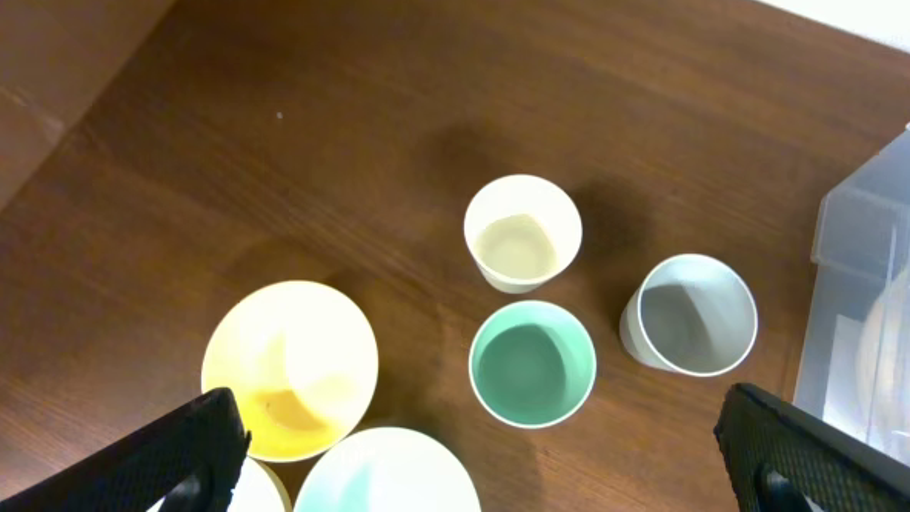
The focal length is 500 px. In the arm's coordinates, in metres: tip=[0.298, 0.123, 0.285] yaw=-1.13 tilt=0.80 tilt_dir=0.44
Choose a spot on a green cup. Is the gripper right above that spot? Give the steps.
Green cup: pixel (532, 355)
Where the gripper would land: (482, 415)
Gap right in the picture: about 0.039 m
Gap up in the picture: about 0.045 m
Picture right, in the arm's axes = (cos(yaw), sin(yaw)) = (cos(-1.13), sin(-1.13)) = (0.427, -0.904)
Picture up, in the arm's axes = (-sin(yaw), cos(yaw)) = (0.904, 0.427)
Move = gap right * picture right + gap up * picture up = 0.039 * (0.427, -0.904) + 0.045 * (0.904, 0.427) = (0.057, -0.016) m
Goal = tip + move = (0.298, 0.123) + (0.057, -0.016) = (0.355, 0.107) m
Length of the move = sqrt(0.057^2 + (-0.016)^2) = 0.059 m
Lined up (within 0.02 m)? 0.059 >= 0.02, so no
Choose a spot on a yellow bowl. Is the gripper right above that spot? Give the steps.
Yellow bowl: pixel (292, 343)
Where the gripper would land: (482, 415)
Gap right in the picture: about -0.148 m
Gap up in the picture: about 0.051 m
Picture right, in the arm's axes = (cos(yaw), sin(yaw)) = (cos(-1.13), sin(-1.13)) = (0.427, -0.904)
Picture up, in the arm's axes = (-sin(yaw), cos(yaw)) = (0.904, 0.427)
Move = gap right * picture right + gap up * picture up = -0.148 * (0.427, -0.904) + 0.051 * (0.904, 0.427) = (-0.017, 0.156) m
Goal = tip + move = (0.298, 0.123) + (-0.017, 0.156) = (0.281, 0.279) m
Length of the move = sqrt((-0.017)^2 + 0.156^2) = 0.157 m
Lined up (within 0.02 m)? 0.157 >= 0.02, so no
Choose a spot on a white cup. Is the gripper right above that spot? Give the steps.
White cup: pixel (689, 326)
Where the gripper would land: (482, 415)
Gap right in the picture: about 0.161 m
Gap up in the picture: about 0.067 m
Picture right, in the arm's axes = (cos(yaw), sin(yaw)) = (cos(-1.13), sin(-1.13)) = (0.427, -0.904)
Picture up, in the arm's axes = (-sin(yaw), cos(yaw)) = (0.904, 0.427)
Move = gap right * picture right + gap up * picture up = 0.161 * (0.427, -0.904) + 0.067 * (0.904, 0.427) = (0.129, -0.117) m
Goal = tip + move = (0.298, 0.123) + (0.129, -0.117) = (0.427, 0.006) m
Length of the move = sqrt(0.129^2 + (-0.117)^2) = 0.174 m
Lined up (within 0.02 m)? 0.174 >= 0.02, so no
